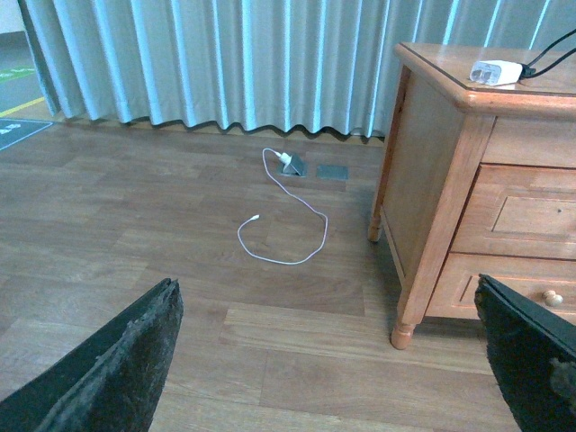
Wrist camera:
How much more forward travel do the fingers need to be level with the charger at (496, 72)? 37.4 centimeters forward.
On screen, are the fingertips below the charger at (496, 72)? Yes.
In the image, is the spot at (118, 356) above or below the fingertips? The spot at (118, 356) appears below the fingertips in the image.
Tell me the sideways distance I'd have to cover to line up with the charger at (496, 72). My estimate is 23.8 centimeters right.
